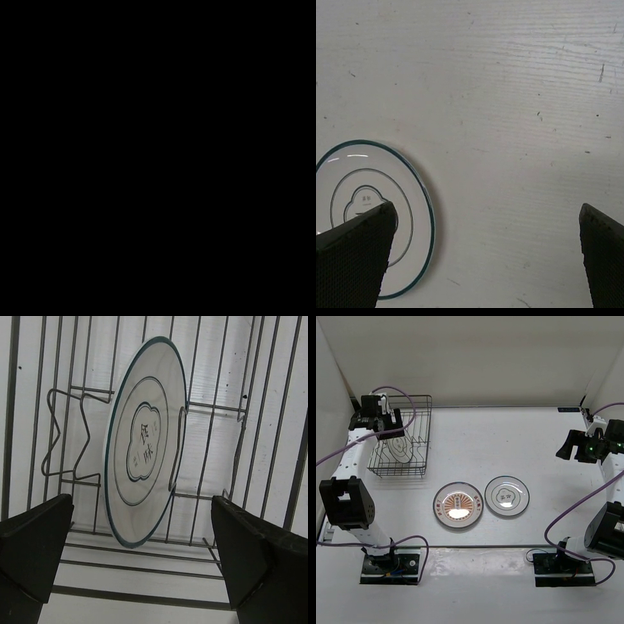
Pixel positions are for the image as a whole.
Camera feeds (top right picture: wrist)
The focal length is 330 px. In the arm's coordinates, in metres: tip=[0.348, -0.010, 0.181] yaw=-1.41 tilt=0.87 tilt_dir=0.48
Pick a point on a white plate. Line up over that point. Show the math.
White plate: pixel (356, 177)
Spot straight below the gripper: (558, 179)
Gap right in the image ≈ -0.239 m
Gap up in the image ≈ -0.008 m
Image right, in the arm's axes = (cos(yaw), sin(yaw)) = (cos(-1.41), sin(-1.41)) = (0.160, -0.987)
Image up, in the arm's axes = (-sin(yaw), cos(yaw)) = (0.987, 0.160)
Move = gap right × image right + gap up × image up = -0.239 × (0.160, -0.987) + (-0.008) × (0.987, 0.160) = (-0.046, 0.235) m
Goal = tip + move = (0.348, -0.010) + (-0.046, 0.235) = (0.302, 0.225) m
Distance to move = √((-0.046)² + 0.235²) = 0.239 m
Already lined up (within 0.02 m)? 0.239 ≥ 0.02, so no
